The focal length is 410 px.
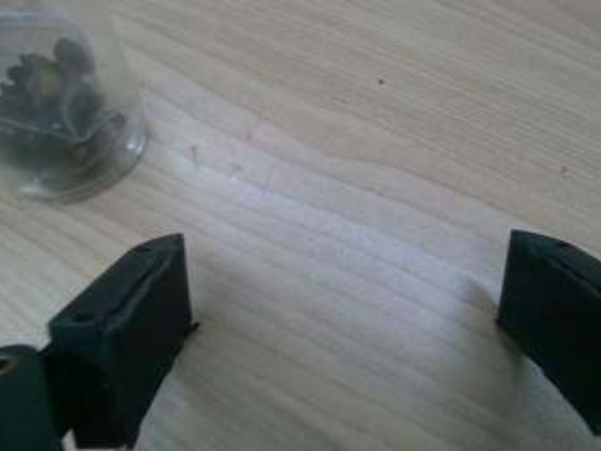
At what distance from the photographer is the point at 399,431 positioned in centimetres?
8.9

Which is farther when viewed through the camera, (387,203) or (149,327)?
(387,203)

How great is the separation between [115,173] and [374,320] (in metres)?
0.085

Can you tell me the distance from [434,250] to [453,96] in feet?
0.195

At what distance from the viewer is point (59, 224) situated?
0.116 meters

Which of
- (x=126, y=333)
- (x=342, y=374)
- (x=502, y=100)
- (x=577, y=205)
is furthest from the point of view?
(x=502, y=100)

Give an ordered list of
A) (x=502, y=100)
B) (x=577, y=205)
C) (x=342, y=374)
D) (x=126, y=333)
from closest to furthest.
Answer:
1. (x=126, y=333)
2. (x=342, y=374)
3. (x=577, y=205)
4. (x=502, y=100)

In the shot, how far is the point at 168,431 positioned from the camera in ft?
0.296

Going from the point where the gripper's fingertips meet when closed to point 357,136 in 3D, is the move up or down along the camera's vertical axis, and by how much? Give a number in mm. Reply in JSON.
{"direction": "up", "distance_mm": 35}

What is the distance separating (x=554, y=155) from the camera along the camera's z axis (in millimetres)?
124

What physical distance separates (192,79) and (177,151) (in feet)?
0.104

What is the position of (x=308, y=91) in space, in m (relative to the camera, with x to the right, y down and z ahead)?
(0.003, -0.046, 0.139)

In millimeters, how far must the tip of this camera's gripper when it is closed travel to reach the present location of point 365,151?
34

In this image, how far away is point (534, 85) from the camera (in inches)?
5.46

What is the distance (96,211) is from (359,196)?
0.248 feet

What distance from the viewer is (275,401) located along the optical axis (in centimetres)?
9.3

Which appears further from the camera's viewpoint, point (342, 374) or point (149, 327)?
point (342, 374)

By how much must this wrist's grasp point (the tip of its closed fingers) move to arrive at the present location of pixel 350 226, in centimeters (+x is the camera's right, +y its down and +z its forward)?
(0.2, -0.6, 0.2)

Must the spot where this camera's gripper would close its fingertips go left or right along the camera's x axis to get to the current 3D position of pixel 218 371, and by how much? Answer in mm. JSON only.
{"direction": "left", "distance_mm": 31}

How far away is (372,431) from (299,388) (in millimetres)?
19

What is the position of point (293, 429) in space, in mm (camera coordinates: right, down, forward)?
(-1, 45, 90)

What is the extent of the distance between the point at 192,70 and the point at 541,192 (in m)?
0.121

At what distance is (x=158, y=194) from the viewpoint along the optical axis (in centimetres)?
12.0

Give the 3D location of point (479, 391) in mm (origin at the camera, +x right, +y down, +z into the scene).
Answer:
(41, 38, 92)

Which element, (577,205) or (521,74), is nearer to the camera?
(577,205)

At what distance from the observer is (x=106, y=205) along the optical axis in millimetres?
119

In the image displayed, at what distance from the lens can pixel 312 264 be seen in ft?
0.356
